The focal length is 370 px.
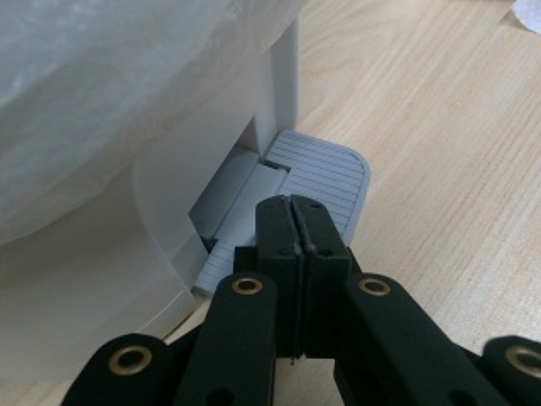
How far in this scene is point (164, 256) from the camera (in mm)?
74

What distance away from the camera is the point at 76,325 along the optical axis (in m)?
0.070

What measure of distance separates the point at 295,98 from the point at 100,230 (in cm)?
8.5

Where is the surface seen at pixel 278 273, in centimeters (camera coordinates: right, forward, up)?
(0.1, 7.2, -1.4)

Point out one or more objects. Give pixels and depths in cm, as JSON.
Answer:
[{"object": "ribbed grey pedal", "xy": [320, 173], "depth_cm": 12.9}, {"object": "white bin liner", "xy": [24, 109], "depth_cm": 3.1}]

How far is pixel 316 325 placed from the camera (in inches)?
2.93

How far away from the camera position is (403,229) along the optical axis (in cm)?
12.6

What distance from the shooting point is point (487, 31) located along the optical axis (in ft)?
0.595

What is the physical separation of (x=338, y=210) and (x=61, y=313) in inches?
3.23

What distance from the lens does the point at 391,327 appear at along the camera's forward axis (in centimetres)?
5.7

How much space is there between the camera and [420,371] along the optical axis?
49 millimetres

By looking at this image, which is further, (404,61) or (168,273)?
(404,61)

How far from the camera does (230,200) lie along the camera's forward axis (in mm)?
109

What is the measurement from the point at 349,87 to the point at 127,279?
0.137m

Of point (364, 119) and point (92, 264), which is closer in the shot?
point (92, 264)

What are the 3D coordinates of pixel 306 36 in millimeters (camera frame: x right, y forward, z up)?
(19, 197, 89)

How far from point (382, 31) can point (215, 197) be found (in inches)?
5.58

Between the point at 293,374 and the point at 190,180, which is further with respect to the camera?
the point at 293,374
